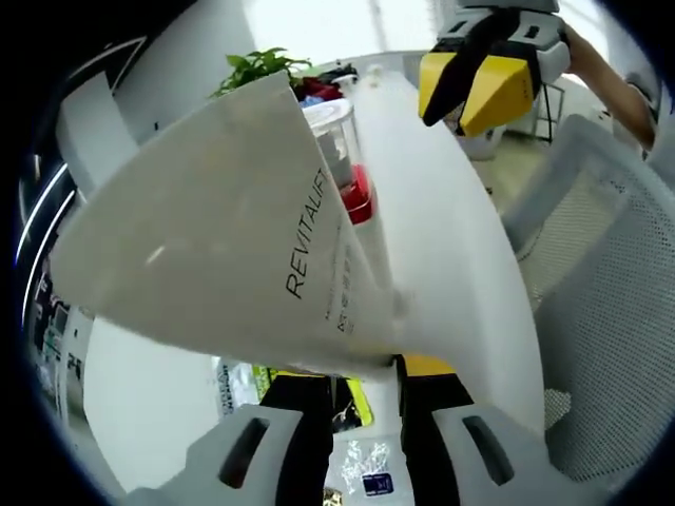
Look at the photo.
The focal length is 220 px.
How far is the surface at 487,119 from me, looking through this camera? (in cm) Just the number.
6.6
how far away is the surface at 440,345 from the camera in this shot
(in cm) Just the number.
16.8
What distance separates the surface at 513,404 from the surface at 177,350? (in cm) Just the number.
38.1
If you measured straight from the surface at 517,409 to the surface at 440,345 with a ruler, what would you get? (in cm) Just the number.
9.5
